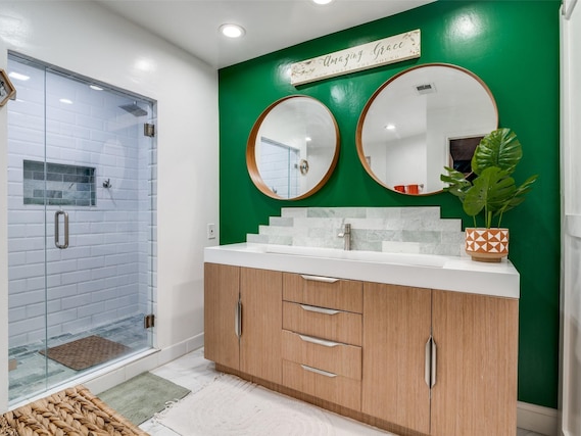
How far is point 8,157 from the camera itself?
66.9 inches

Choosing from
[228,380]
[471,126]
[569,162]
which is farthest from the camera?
[228,380]

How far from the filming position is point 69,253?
211 centimetres

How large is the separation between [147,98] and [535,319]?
9.31 feet

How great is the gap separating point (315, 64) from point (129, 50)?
130cm

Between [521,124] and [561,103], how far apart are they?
0.60ft

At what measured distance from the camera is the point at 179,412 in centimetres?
184

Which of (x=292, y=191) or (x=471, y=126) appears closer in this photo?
(x=471, y=126)

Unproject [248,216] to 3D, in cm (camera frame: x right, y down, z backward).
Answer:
(-36, -1, -275)

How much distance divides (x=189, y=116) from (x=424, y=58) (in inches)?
71.0

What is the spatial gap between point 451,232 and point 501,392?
867 mm

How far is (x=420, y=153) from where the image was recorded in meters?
1.98

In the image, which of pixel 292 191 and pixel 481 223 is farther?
pixel 292 191

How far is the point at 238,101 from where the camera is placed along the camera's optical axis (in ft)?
9.15

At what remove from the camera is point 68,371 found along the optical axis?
2001mm

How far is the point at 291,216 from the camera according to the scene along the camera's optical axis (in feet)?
8.25

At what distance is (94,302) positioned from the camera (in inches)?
91.1

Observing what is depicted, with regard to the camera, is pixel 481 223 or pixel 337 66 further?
pixel 337 66

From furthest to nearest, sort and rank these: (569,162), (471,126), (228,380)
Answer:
(228,380) → (471,126) → (569,162)

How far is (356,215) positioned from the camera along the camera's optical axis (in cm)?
223

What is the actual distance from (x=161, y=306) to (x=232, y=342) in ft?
2.21

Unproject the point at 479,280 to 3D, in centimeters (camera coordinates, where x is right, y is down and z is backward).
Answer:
(82, 27, -137)

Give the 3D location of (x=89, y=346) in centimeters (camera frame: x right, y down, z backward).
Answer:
(-137, 88, -220)
